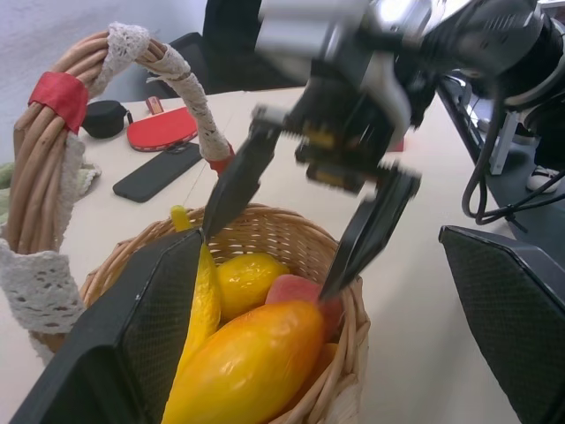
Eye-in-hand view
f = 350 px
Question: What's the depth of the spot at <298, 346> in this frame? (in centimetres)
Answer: 19.2 cm from the camera.

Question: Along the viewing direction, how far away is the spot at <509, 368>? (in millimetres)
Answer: Depth: 70 mm.

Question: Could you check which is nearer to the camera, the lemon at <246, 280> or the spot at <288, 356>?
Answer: The spot at <288, 356> is nearer the lens.

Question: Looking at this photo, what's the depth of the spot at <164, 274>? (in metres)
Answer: I'd say 0.074 m.

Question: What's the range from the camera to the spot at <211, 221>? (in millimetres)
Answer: About 204 mm from the camera.

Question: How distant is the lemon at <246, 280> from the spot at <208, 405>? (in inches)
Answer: Straight line: 4.6 in.

